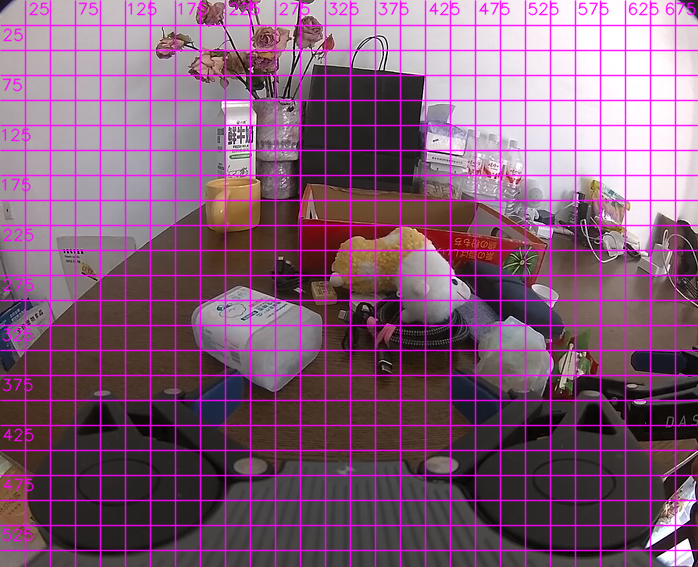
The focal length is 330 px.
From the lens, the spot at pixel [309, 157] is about 69.3 centimeters away.
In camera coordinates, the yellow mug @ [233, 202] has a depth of 48.4 centimeters.
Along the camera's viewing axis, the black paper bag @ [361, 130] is 66.3 centimeters out.
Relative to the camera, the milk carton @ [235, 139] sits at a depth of 60.9 centimeters.
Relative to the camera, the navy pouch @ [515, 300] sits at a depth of 27.9 centimeters.
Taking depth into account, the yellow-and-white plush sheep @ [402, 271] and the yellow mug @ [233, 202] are 32.4 centimeters apart.
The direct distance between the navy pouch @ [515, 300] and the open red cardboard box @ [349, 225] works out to 19.1 centimeters.
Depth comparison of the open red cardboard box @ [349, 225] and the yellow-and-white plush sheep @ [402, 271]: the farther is the open red cardboard box.
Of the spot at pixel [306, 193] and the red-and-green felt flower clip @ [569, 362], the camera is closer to the red-and-green felt flower clip @ [569, 362].
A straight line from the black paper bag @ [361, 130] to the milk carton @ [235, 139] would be 27.6 centimeters long.
